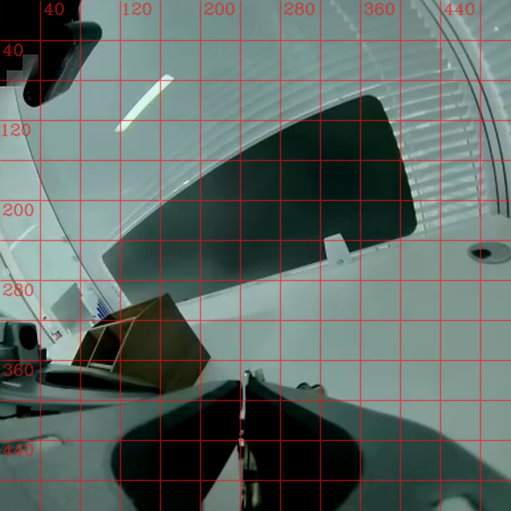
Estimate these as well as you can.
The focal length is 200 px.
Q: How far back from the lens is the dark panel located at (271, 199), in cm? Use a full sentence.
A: The depth of the dark panel located at (271, 199) is 36.0 centimetres.
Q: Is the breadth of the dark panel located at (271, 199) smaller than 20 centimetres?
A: No.
